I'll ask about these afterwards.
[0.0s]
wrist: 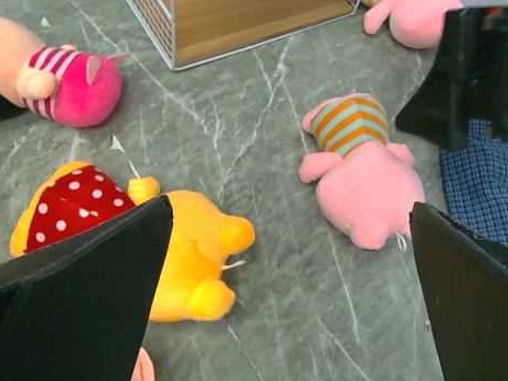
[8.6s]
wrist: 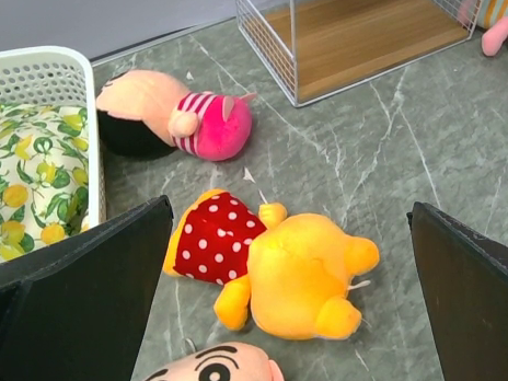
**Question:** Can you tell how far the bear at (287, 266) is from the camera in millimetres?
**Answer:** Roughly 355 millimeters.

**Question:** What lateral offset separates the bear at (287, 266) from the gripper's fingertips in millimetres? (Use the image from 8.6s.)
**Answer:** 12 millimeters left, roughly.

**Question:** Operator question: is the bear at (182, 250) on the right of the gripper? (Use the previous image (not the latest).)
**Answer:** No

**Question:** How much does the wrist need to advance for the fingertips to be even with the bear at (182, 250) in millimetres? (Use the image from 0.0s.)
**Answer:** I'd say 79 millimeters.

